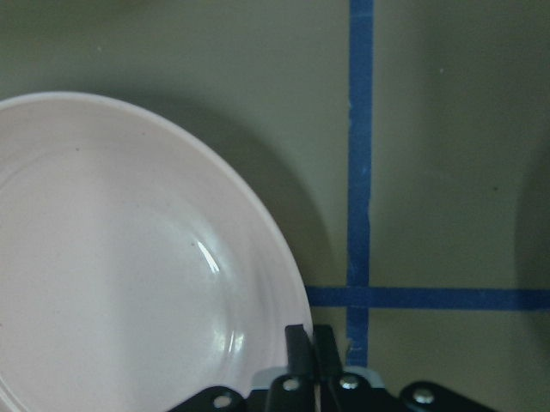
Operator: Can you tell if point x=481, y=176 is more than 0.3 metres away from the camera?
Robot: No
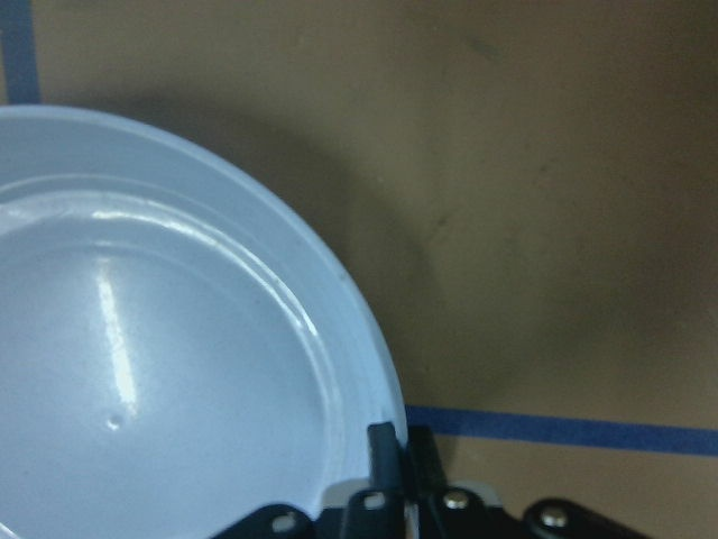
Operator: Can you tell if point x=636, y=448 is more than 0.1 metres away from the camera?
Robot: Yes
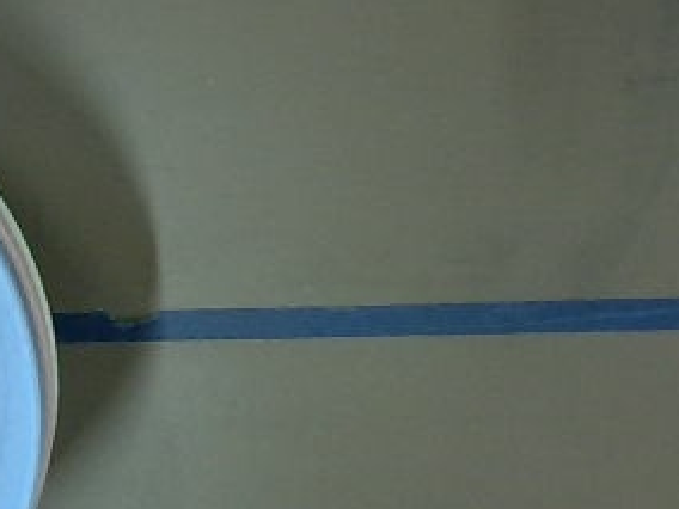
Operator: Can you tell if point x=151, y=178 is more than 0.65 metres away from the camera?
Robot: No
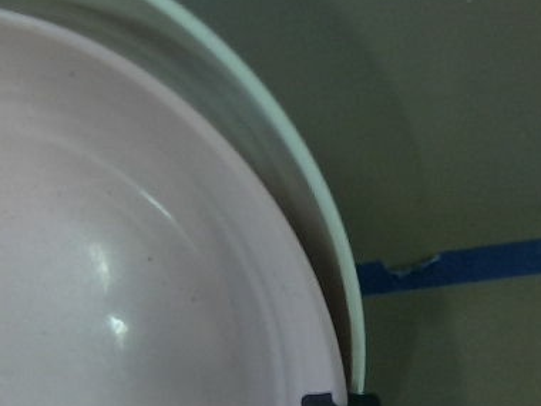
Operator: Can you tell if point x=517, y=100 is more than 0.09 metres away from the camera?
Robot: Yes
